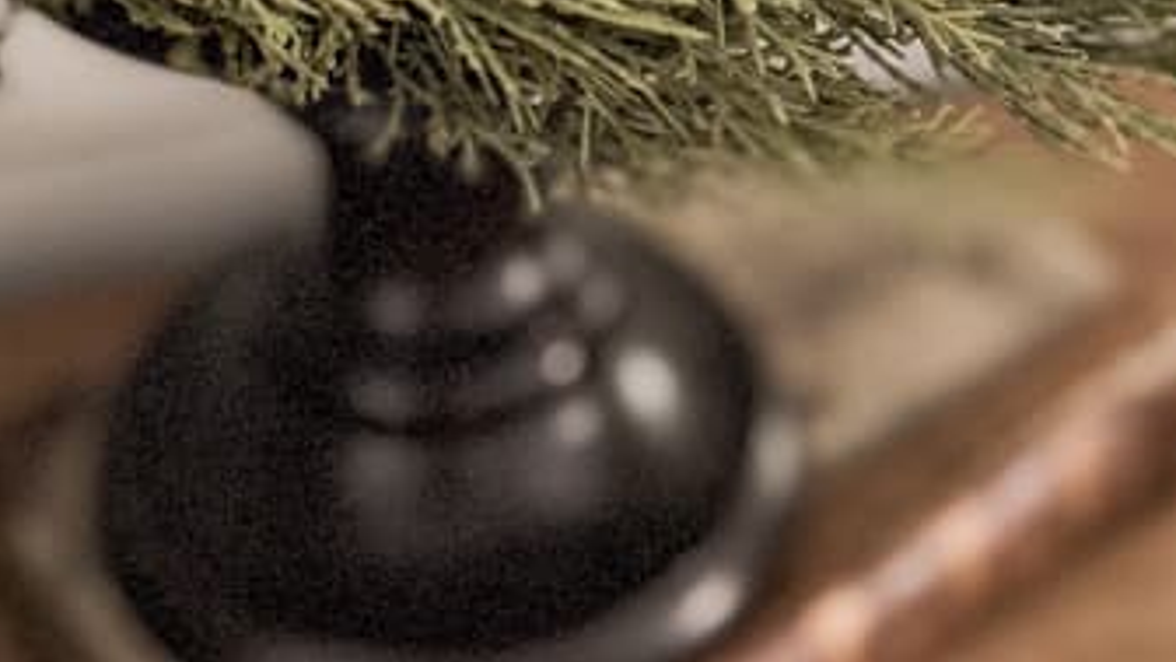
**Question:** Compute the depth of the black candle holder @ (446, 460) in camera coordinates. Answer in centimetres.
**Answer:** 50.2 cm

